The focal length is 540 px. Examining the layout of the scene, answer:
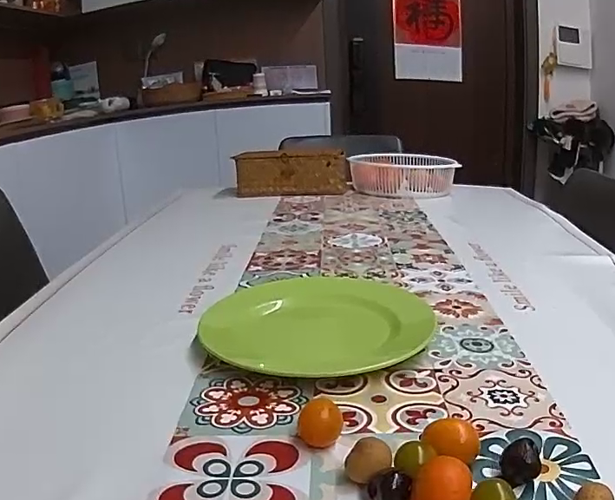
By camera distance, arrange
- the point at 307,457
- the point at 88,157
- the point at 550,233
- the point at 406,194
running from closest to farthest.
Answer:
the point at 307,457
the point at 550,233
the point at 406,194
the point at 88,157

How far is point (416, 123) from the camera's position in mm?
2570

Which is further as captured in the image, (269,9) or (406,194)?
(269,9)

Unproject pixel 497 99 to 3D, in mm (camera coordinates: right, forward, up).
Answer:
(931, 2507, 799)

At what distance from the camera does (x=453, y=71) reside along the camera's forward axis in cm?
248.8

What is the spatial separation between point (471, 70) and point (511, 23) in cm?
34.5

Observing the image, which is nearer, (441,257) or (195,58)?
(441,257)

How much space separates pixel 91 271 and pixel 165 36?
1.88 meters

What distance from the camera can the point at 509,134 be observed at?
252.9cm

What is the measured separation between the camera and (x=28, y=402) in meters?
0.41

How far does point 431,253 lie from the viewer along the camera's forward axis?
0.77 meters

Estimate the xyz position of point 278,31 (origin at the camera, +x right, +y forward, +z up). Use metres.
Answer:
(-0.122, 2.286, 1.004)

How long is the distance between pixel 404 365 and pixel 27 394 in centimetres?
33.4

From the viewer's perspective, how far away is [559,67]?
226.8cm

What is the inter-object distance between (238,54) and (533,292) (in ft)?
6.67

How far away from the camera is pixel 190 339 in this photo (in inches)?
19.91

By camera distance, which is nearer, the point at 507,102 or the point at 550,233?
the point at 550,233

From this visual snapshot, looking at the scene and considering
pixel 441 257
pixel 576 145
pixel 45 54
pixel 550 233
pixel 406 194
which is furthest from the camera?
pixel 45 54

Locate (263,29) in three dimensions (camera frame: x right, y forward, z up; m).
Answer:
(-0.190, 2.286, 1.016)

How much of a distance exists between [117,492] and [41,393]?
0.570ft

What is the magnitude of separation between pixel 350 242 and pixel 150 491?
57.1 cm

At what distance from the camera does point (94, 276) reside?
0.73 metres

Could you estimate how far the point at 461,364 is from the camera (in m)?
0.44
